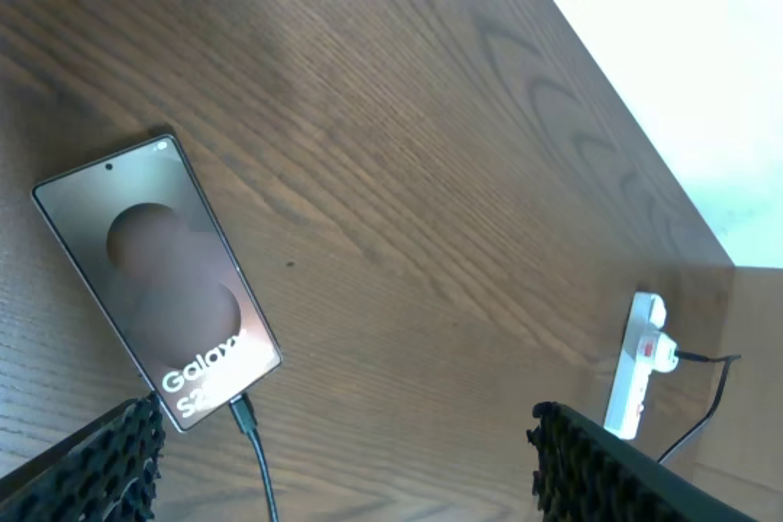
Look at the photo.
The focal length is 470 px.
* **the phone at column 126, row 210 separation from fingertips (m):** 0.211
